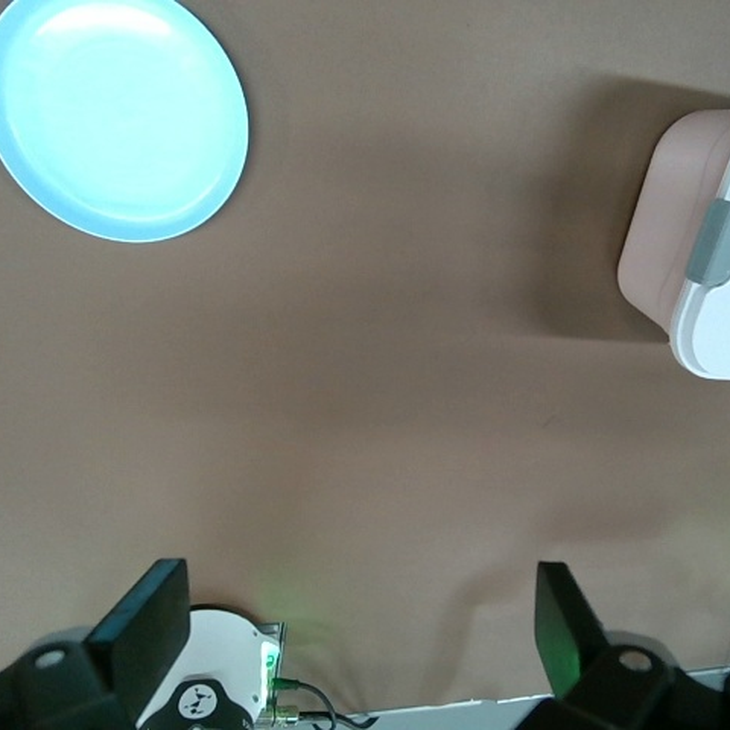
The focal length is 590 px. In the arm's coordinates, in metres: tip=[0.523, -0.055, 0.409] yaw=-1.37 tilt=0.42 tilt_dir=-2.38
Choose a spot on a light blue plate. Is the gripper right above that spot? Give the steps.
Light blue plate: pixel (114, 113)
Spot straight below the gripper: (277, 249)
Offset right in the image ≈ -0.112 m
Offset up in the image ≈ 0.117 m
Image right, in the arm's axes = (cos(yaw), sin(yaw)) = (cos(-1.37), sin(-1.37)) = (0.199, -0.980)
Image up, in the arm's axes = (-sin(yaw), cos(yaw)) = (0.980, 0.199)
Move = offset right × image right + offset up × image up = -0.112 × (0.199, -0.980) + 0.117 × (0.980, 0.199) = (0.092, 0.133) m
Goal = tip + move = (0.523, -0.055) + (0.092, 0.133) = (0.615, 0.078) m
Length of the move = √(0.092² + 0.133²) = 0.162 m
Lined up (within 0.02 m)? 0.162 ≥ 0.02, so no
